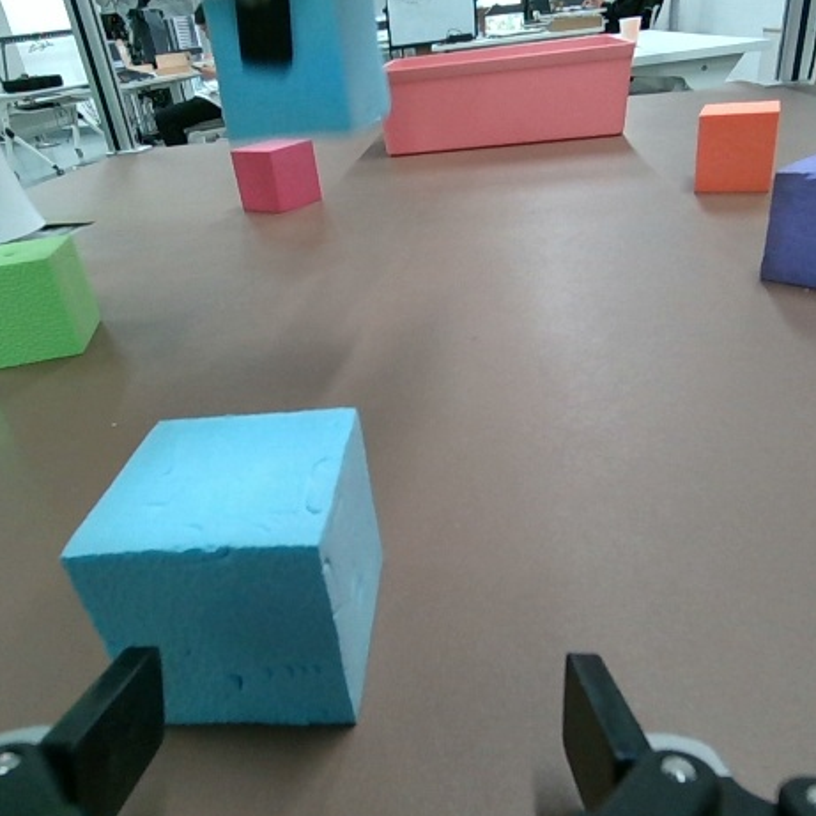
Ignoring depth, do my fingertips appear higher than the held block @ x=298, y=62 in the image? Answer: No
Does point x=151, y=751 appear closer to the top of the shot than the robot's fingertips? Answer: No
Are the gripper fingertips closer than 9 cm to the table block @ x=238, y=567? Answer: Yes
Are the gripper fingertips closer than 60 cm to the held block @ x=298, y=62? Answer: Yes
